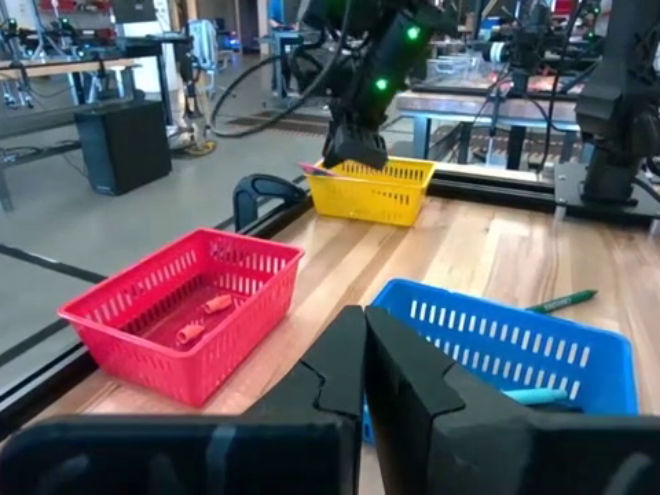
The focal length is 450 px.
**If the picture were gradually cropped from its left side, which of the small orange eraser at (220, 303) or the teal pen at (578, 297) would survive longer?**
The teal pen

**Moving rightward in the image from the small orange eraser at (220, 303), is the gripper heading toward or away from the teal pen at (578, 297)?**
Toward

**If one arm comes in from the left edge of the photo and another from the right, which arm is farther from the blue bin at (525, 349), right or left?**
Left

